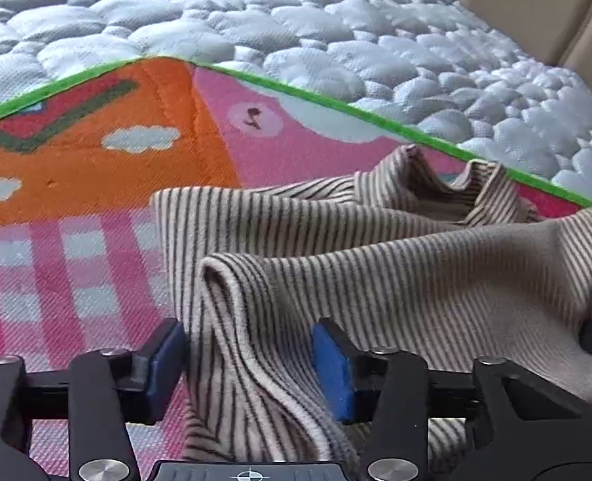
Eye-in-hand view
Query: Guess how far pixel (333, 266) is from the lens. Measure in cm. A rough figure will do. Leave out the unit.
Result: 17
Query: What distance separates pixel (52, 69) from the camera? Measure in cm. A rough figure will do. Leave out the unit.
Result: 25
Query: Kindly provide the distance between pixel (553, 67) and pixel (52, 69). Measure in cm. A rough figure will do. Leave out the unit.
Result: 60
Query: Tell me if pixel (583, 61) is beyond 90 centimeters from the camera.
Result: no
